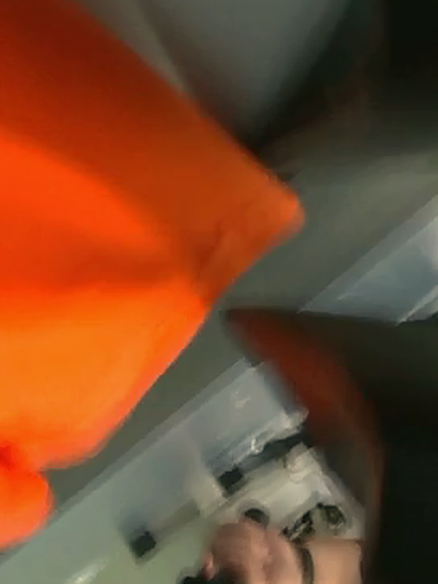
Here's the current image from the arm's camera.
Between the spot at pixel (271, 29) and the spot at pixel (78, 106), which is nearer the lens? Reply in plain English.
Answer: The spot at pixel (78, 106), by the look of it.
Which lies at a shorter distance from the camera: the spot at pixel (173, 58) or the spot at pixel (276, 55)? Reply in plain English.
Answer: The spot at pixel (173, 58), I think.
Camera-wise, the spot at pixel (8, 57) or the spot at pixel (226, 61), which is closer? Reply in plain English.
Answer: The spot at pixel (8, 57) is closest.
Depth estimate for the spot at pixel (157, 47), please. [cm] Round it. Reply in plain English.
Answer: It's 10 cm away.
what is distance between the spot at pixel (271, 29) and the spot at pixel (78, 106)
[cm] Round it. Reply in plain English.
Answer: ~5 cm
